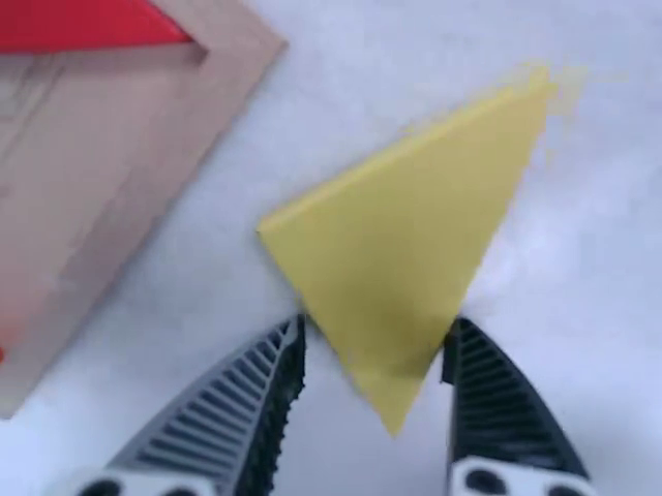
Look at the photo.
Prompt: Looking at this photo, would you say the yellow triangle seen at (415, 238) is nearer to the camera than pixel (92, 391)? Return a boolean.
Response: true

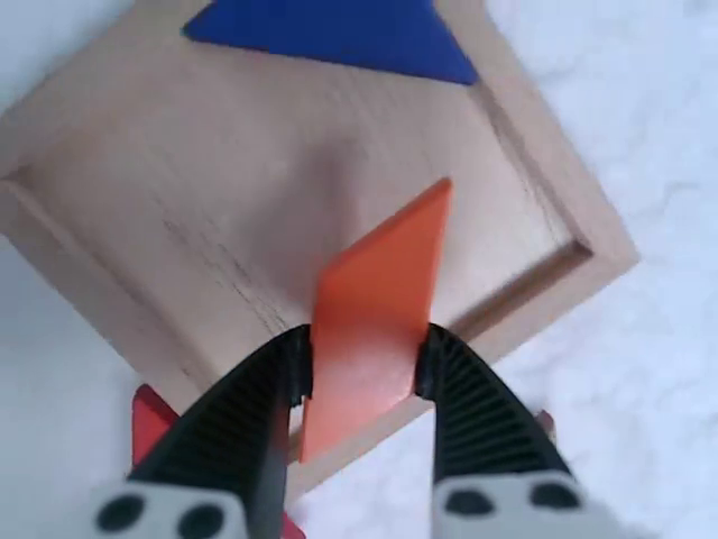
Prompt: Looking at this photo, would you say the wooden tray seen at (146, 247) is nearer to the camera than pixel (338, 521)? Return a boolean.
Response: true

